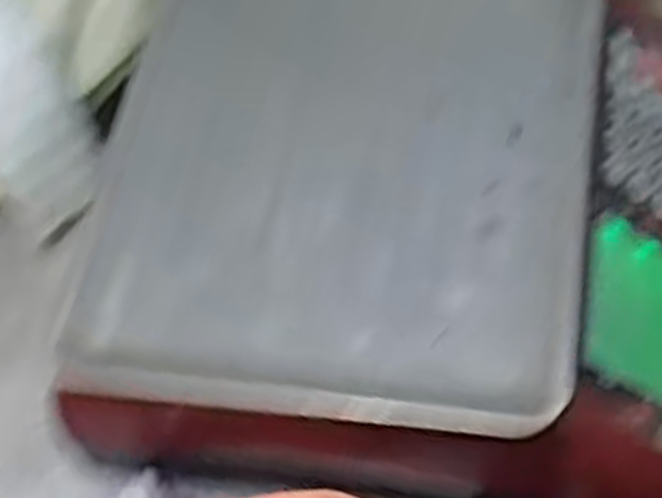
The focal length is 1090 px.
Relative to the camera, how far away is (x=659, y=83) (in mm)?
646

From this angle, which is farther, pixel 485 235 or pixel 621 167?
pixel 621 167

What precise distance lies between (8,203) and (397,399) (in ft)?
0.985

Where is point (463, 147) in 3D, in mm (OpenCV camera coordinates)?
(69, -52, 573)

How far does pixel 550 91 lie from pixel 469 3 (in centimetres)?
8.3

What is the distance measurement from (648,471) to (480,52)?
0.242 metres

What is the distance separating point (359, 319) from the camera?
1.722 feet

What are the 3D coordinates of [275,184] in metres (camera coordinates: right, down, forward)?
(-0.028, -0.032, 0.568)

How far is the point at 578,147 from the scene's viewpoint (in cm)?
56.3

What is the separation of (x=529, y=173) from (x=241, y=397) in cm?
18.7

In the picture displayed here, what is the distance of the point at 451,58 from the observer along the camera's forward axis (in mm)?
609

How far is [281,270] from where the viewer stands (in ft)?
1.778

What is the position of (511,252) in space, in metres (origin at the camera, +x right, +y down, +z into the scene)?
(0.088, 0.002, 0.529)

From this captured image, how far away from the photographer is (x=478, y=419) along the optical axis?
1.553ft

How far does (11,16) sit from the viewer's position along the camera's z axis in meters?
0.657

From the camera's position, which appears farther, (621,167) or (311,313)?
(621,167)

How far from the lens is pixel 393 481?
1.839 feet

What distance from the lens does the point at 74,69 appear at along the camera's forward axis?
66.9cm

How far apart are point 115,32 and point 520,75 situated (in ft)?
0.766

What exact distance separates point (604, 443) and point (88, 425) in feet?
0.860
